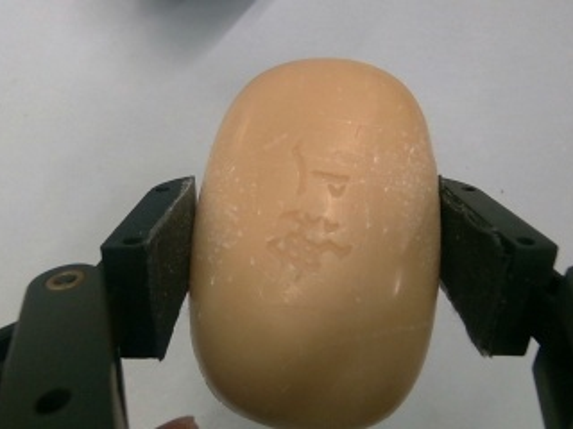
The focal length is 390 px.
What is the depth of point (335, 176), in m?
0.083
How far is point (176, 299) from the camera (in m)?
0.088
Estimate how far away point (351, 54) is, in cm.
20.6
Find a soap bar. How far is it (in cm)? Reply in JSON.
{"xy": [316, 247], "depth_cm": 7.9}
